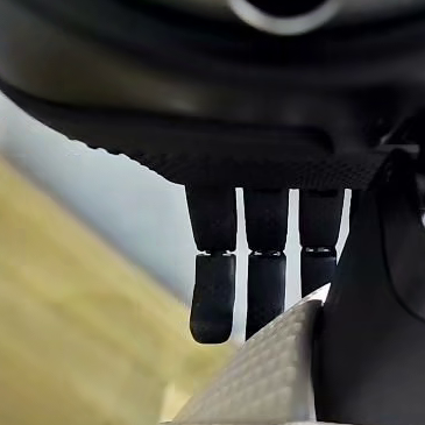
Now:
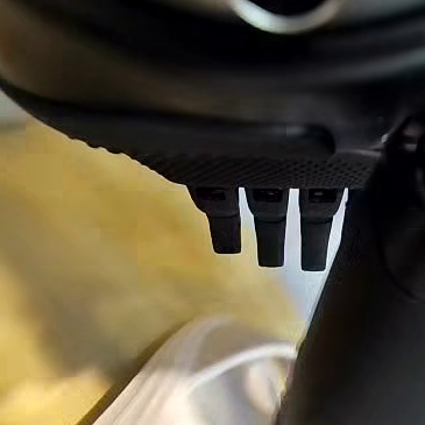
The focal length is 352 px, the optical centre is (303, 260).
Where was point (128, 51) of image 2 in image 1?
on the gripper
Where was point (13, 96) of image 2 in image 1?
on the gripper
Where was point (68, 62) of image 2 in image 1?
on the gripper
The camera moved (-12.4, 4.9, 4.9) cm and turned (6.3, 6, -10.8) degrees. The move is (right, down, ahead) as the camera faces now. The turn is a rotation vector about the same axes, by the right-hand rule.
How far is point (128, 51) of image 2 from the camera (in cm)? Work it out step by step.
In image 1: it moves with the camera, so can't triangulate
Depth ≈ 4.8 cm
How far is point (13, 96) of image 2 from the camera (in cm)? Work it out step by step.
In image 1: it moves with the camera, so can't triangulate
Depth ≈ 5.8 cm
